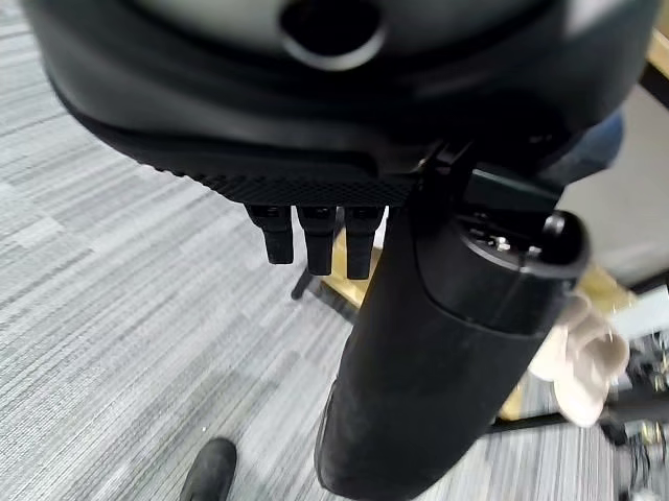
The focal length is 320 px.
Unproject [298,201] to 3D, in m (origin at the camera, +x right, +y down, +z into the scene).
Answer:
(-0.014, -0.016, 0.084)

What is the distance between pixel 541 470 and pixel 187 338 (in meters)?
0.92

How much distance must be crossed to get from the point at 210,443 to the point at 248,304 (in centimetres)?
26.6

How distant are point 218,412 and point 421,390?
0.61 m

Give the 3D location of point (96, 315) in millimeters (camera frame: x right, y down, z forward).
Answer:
(-450, 95, 561)

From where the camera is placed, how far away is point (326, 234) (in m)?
0.15

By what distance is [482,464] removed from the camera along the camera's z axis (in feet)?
2.47

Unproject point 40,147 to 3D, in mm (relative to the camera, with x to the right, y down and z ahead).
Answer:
(-670, -247, 675)

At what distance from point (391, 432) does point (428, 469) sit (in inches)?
0.64

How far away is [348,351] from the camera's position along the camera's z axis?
8.4cm

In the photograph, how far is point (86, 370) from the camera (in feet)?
1.70

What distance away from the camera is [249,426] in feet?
1.90

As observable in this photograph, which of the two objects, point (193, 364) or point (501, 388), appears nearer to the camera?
point (501, 388)

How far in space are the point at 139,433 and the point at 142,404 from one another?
0.04m

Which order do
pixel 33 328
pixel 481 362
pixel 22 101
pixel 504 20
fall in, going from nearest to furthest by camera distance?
pixel 504 20, pixel 481 362, pixel 33 328, pixel 22 101

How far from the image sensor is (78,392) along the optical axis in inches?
19.68

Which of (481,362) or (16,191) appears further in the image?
(16,191)

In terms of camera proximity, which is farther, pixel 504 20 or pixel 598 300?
pixel 598 300

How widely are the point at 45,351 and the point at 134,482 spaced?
0.832 ft

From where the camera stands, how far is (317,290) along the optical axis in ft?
2.57

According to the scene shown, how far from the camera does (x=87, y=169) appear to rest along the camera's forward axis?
694 millimetres

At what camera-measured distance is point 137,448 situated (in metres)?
0.50

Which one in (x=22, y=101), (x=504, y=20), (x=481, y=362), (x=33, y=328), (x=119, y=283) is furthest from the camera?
(x=22, y=101)
